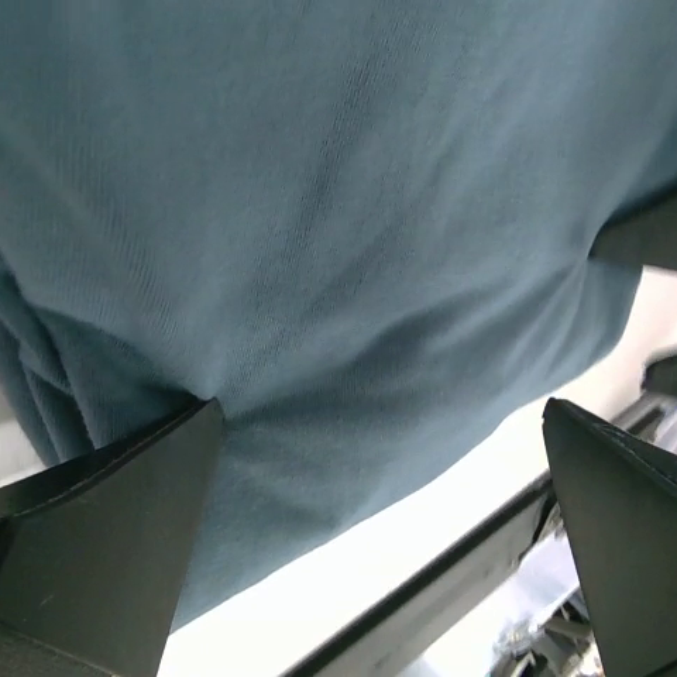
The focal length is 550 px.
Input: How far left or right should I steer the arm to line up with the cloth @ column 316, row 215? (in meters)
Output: Left by 0.012 meters.
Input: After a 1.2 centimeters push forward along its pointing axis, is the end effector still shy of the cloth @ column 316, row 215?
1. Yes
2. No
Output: 1.
